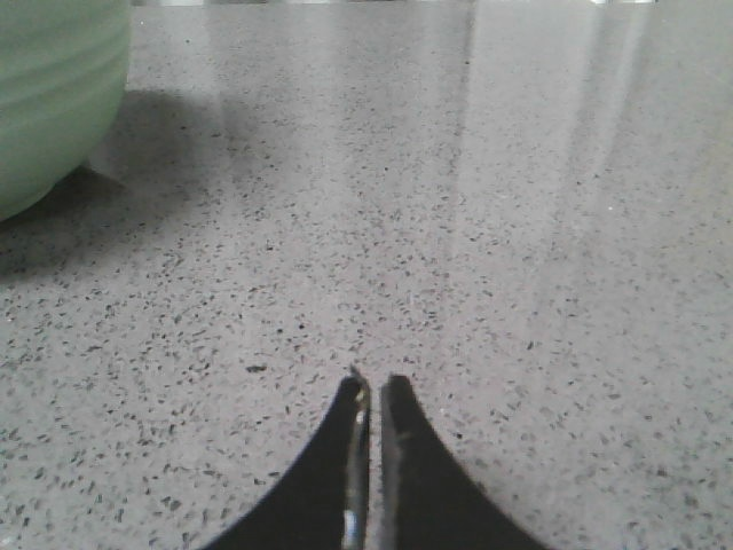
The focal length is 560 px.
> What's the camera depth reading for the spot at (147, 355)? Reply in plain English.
About 17.9 cm from the camera.
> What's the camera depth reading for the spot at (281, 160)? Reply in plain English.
About 29.0 cm from the camera.
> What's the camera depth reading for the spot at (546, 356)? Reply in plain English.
About 17.9 cm from the camera.
